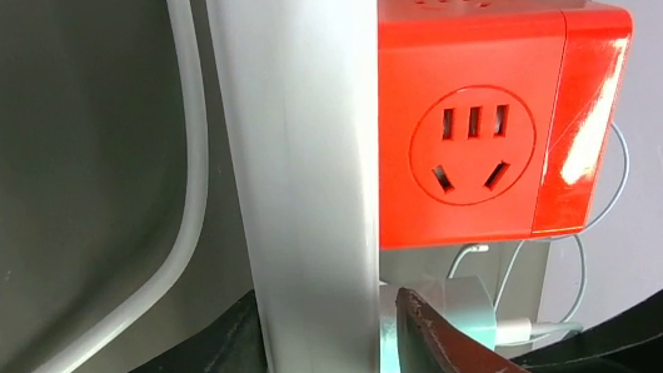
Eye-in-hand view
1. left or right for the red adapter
Right.
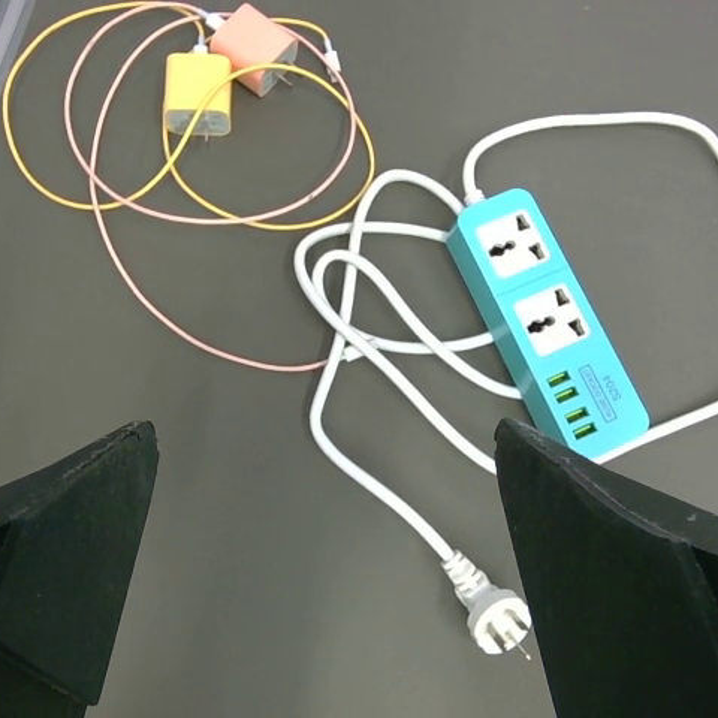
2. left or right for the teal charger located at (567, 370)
Right.
